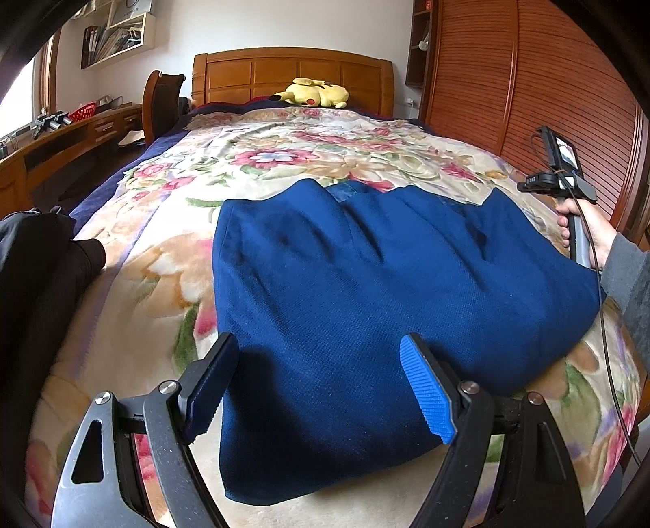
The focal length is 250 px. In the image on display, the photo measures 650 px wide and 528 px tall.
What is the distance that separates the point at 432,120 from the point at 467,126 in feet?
0.999

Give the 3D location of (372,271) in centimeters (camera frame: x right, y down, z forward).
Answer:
(3.6, -0.2, 17.0)

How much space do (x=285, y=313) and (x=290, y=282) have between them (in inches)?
1.09

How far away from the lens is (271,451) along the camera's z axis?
81 millimetres

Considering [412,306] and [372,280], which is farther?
[372,280]

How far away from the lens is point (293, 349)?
11.1 cm

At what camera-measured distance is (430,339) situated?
119 mm

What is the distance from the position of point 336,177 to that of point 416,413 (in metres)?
0.398

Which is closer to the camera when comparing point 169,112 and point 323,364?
point 323,364

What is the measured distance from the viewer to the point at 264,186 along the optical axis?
0.364m

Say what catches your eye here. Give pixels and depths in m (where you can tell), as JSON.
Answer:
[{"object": "yellow plush toy", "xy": [315, 94], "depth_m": 1.121}, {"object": "dark blue garment", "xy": [365, 264], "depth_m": 0.179}, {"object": "desk", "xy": [61, 137]}, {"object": "wooden slatted wardrobe", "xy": [548, 101]}, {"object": "wooden headboard", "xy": [293, 73], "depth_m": 1.162}]

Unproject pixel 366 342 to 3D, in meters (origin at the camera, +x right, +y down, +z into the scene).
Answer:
(0.023, 0.033, 0.117)

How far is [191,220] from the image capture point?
10.86 inches

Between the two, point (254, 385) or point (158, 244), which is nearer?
point (254, 385)

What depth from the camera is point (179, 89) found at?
2.719ft

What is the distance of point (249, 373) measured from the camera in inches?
4.00

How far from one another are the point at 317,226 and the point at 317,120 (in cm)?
106.0

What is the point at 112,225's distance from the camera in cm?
26.6
